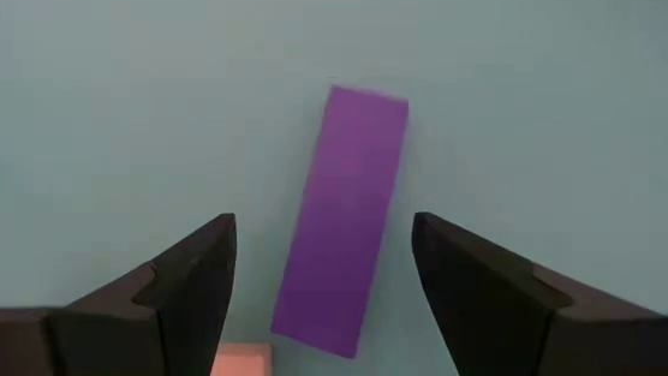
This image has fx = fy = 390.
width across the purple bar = 2.4 cm
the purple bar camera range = 11.0 cm
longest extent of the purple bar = 7.5 cm
